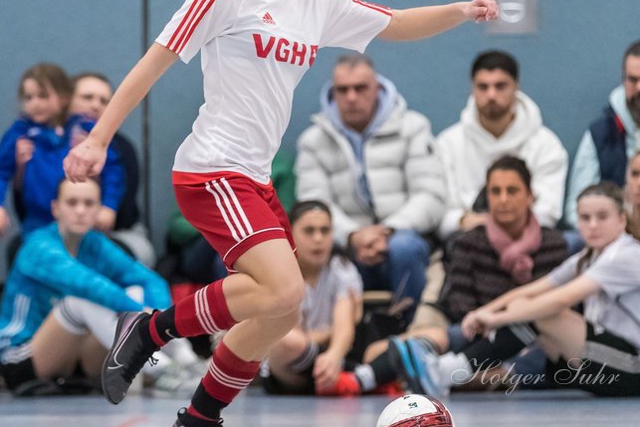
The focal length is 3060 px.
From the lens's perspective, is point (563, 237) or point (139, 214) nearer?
point (563, 237)

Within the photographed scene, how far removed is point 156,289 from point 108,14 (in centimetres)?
406

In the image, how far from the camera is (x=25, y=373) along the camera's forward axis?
16.8m

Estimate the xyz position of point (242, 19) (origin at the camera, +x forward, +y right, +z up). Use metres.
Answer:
(10.17, -0.26, 0.65)

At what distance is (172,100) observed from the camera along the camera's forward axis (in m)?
20.2

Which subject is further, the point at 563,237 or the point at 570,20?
the point at 570,20

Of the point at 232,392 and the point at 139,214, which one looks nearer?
the point at 232,392

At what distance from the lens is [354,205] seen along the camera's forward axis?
18129 millimetres

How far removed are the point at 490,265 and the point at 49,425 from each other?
3.85 m

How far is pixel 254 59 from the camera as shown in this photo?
33.5 ft

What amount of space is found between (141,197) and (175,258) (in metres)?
1.28

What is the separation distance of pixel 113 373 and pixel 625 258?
5509 mm

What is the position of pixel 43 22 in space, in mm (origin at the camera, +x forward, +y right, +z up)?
(20414, -1852, 1279)

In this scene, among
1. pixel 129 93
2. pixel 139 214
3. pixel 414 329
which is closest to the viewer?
pixel 129 93

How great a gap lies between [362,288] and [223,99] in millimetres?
6928

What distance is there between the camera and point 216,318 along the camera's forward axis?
10.1 m

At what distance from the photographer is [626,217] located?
16.1 meters

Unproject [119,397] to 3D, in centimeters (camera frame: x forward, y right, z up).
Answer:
(1038, -68, -63)

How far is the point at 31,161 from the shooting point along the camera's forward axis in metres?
17.9

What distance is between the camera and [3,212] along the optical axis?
17388 mm

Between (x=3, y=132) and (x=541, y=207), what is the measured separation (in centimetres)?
407

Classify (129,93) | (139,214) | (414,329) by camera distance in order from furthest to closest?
(139,214) > (414,329) > (129,93)

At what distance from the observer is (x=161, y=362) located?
16.4 m
